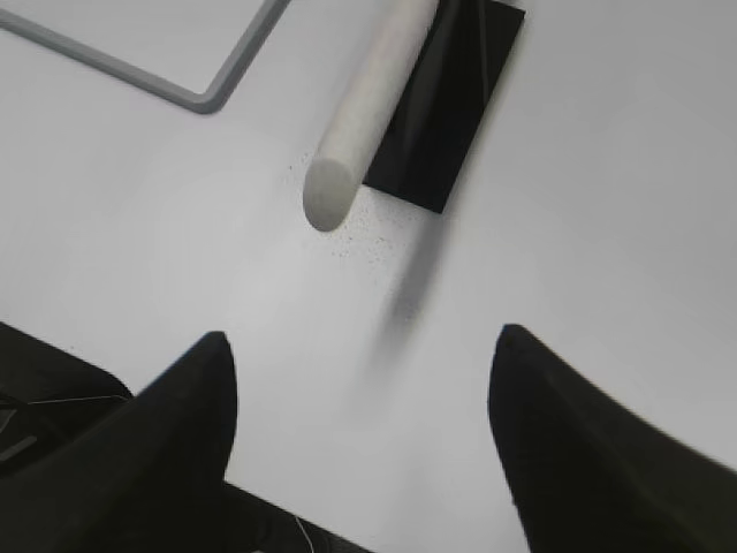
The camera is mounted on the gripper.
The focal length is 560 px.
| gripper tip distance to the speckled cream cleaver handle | 9.6 centimeters |
